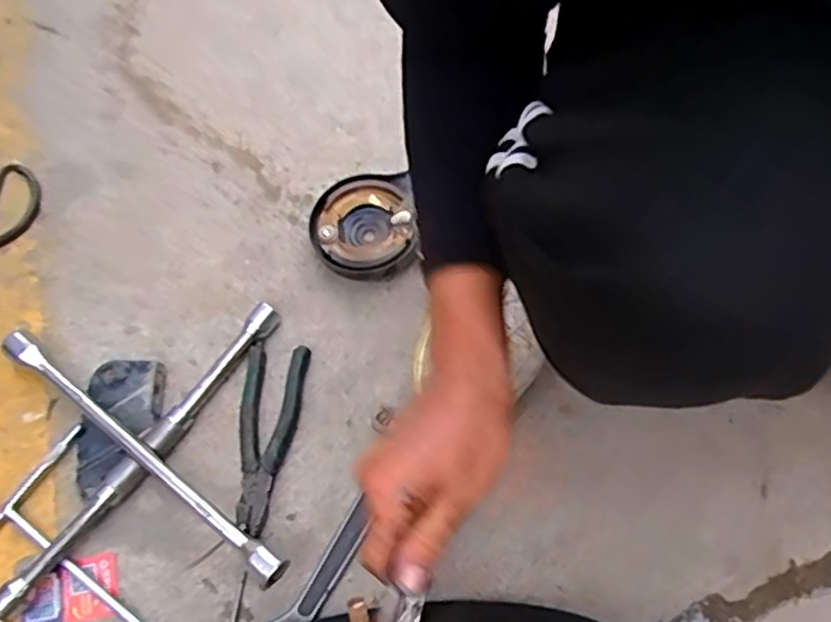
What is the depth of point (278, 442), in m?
0.616
